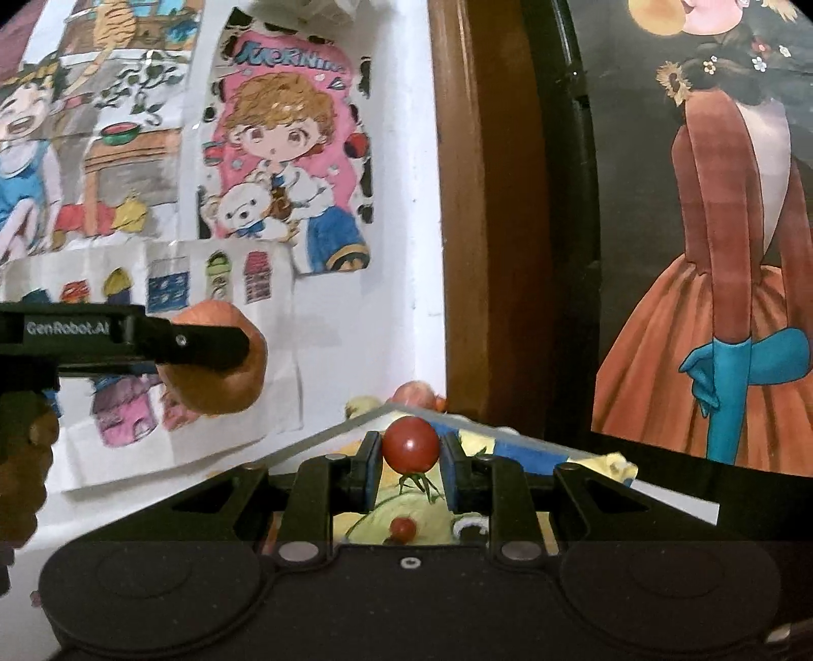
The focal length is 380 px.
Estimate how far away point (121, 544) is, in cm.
4.6
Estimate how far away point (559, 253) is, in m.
0.647
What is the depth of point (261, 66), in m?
0.369
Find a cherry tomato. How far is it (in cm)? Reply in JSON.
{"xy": [410, 444], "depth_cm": 11.4}
